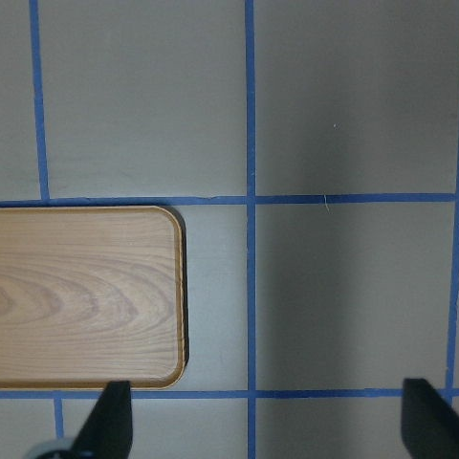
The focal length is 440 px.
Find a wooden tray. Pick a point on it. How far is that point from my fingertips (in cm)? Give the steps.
Where the fingertips would meet: at (263, 389), depth ≈ 16.0 cm
Wooden tray: at (55, 296), depth ≈ 53.6 cm
Ahead = object depth − fingertip depth = 53.6 − 16.0 = 37.6 cm
Right of the fingertips ≈ -22.4 cm
Down from the fingertips ≈ 2.4 cm
Straight-line distance = √(ahead² + right² + down²) = √(37.6² + (-22.4)² + 2.4²) = 43.8 cm
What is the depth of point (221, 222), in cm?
52.5
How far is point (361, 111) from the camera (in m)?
0.506
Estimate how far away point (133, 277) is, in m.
0.532
